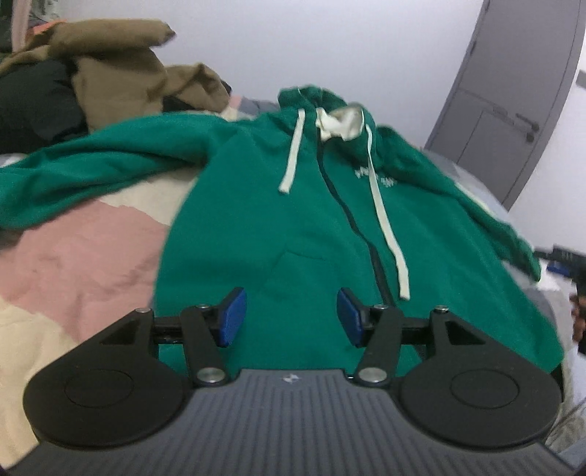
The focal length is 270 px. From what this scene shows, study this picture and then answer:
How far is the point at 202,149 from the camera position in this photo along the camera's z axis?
362mm

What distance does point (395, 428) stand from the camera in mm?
42

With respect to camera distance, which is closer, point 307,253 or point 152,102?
point 307,253

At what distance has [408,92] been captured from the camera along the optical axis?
1.56m

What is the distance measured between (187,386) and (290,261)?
0.23m

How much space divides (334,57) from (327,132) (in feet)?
4.12

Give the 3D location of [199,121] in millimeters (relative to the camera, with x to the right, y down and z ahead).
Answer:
(-146, -175, 387)

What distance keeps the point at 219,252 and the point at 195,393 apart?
0.21m

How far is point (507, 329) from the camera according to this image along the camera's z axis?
29.2 centimetres

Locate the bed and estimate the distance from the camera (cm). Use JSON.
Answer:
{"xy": [84, 249], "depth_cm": 23.6}

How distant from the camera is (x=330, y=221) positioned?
1.203 feet

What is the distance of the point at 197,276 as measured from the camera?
23.0 centimetres

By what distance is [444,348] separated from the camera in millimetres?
68

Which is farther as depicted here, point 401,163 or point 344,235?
point 401,163

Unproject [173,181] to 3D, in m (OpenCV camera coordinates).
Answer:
(-0.178, -0.077, 0.378)

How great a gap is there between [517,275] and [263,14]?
1.72 m

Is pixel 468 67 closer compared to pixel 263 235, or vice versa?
pixel 263 235

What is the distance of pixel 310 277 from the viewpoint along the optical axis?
0.28m
